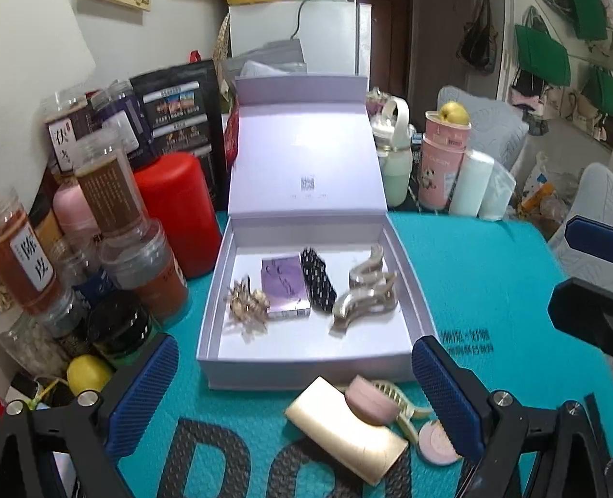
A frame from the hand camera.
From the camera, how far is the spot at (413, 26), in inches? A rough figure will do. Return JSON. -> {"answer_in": 104}
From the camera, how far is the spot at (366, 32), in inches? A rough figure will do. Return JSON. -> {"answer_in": 33}
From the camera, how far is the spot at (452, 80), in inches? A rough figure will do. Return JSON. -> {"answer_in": 86}
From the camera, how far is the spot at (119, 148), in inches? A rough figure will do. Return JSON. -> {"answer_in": 9}
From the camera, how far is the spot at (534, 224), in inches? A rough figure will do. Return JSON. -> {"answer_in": 63}
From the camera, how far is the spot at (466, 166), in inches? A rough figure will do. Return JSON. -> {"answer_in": 18}
